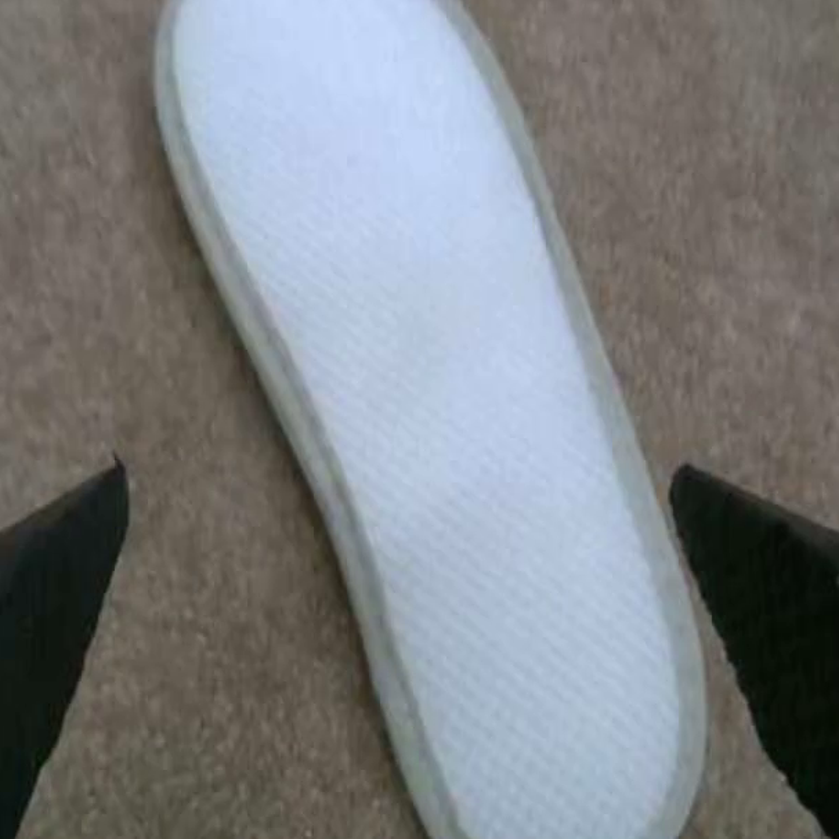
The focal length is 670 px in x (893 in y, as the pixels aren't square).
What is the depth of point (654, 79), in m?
0.245
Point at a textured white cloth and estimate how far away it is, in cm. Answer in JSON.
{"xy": [349, 149], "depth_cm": 18.9}
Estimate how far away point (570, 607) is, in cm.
15.8
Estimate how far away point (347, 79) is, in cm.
19.6
